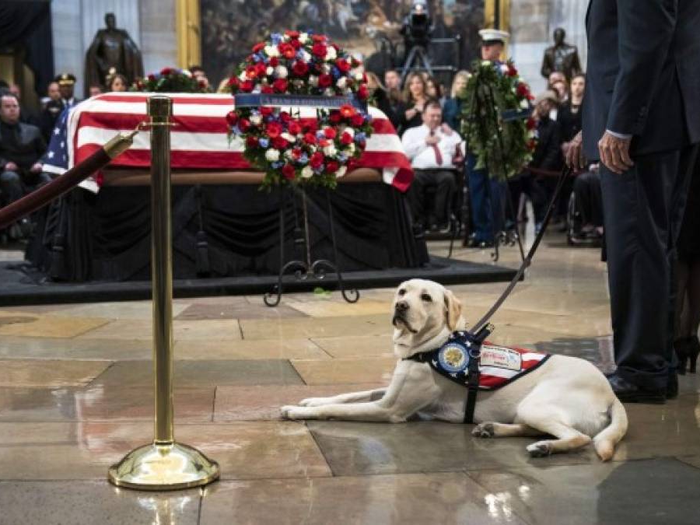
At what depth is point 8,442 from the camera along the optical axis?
4.14 meters

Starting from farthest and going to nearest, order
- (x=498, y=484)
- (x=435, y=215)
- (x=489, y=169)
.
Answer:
1. (x=435, y=215)
2. (x=489, y=169)
3. (x=498, y=484)

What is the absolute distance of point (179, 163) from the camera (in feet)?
31.5

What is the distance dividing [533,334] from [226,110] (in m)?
4.04

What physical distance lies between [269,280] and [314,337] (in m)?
2.55

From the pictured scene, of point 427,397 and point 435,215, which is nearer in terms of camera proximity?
point 427,397

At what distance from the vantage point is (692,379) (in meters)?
5.47

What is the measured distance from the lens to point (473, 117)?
40.5ft

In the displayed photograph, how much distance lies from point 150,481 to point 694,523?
5.54 feet

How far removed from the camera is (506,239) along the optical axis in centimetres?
1378

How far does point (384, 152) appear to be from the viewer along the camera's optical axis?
399 inches

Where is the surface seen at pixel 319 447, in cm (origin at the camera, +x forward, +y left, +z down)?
(405, 11, 69)

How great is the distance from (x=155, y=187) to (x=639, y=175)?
7.35 ft

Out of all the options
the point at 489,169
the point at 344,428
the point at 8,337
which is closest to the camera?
the point at 344,428

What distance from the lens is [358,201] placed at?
1021 cm

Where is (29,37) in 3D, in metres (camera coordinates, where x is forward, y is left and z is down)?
(22.55, 6.66, -4.67)

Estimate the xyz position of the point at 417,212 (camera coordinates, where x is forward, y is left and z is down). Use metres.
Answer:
(14.34, -0.89, -0.66)

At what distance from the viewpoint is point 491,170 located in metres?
12.5

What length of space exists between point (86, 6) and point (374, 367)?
19633 mm

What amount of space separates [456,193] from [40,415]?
35.8 feet

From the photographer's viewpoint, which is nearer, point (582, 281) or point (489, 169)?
point (582, 281)

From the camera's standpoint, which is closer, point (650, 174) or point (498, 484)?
point (498, 484)

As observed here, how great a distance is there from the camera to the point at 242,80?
8454 millimetres
